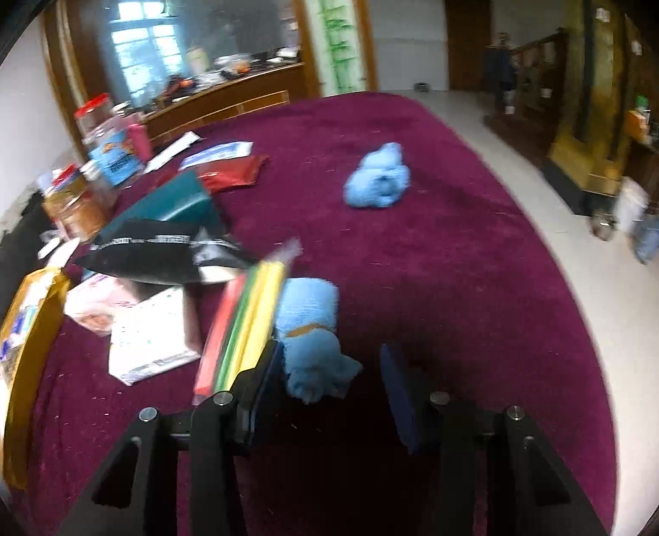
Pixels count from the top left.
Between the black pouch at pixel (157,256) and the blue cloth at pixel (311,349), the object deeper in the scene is the black pouch.
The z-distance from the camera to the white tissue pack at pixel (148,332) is 140 millimetres.
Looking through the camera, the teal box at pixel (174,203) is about 196 millimetres away.
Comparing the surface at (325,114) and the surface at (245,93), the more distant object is the surface at (245,93).
